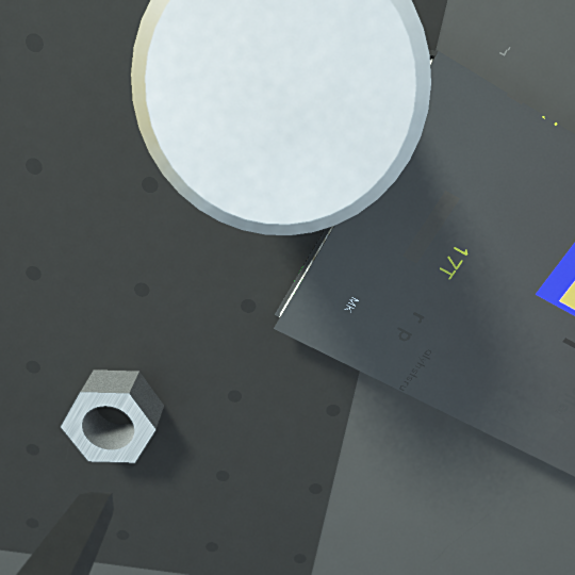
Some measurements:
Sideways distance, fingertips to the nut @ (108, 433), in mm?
107 to the left
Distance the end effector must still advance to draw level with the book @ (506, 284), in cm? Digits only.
14.9
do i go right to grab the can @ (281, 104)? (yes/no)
no
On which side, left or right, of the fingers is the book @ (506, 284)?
right
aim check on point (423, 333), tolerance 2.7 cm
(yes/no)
no
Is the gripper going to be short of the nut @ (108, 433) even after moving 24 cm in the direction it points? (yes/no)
no
